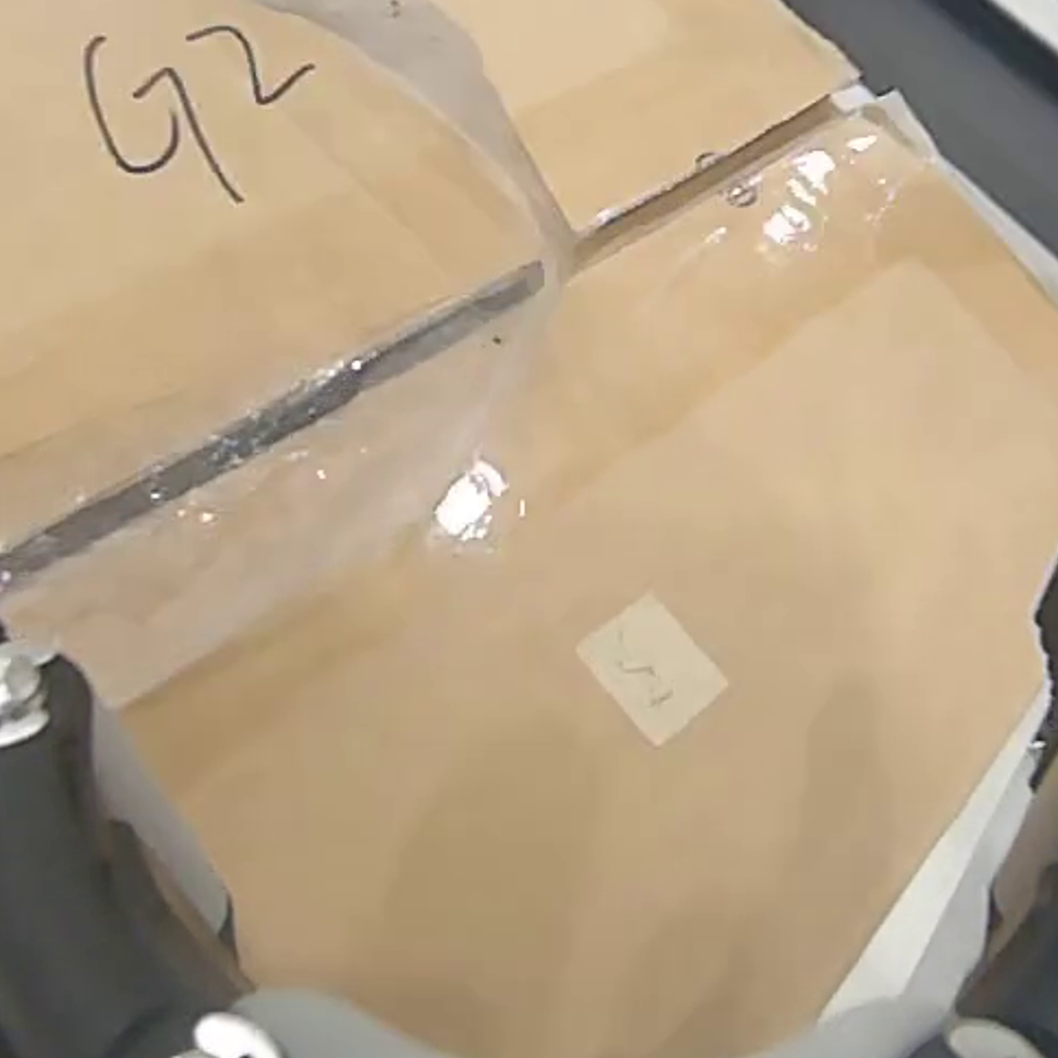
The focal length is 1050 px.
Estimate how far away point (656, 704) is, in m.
0.165
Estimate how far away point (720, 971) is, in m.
0.147
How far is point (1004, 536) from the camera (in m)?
0.211
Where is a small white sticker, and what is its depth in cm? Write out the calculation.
Position in the image: (650, 674)
Edge pixels: (610, 619), (696, 718)
Size in the image = √((696 − 610)² + (718 − 619)²) = 131 px
True size ≈ 2.1 cm
Distance = focal length × true size ÷ size in the image = 1050 × 2.1 ÷ 131 = 16.8 cm
